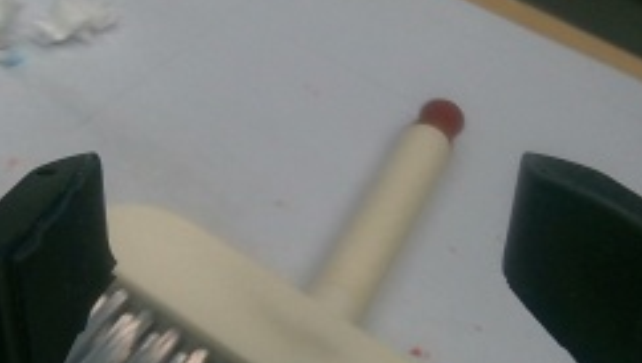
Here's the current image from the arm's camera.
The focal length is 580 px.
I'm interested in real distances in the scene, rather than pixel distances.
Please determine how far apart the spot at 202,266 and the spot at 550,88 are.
Somewhere around 27.5 cm.

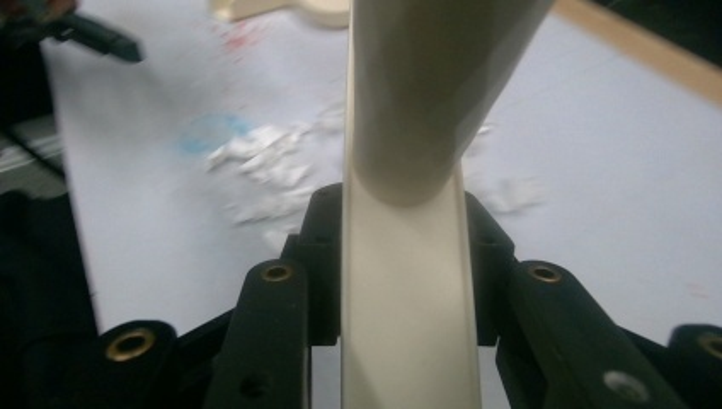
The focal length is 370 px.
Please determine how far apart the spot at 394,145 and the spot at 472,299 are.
Somewhere around 3.5 cm.

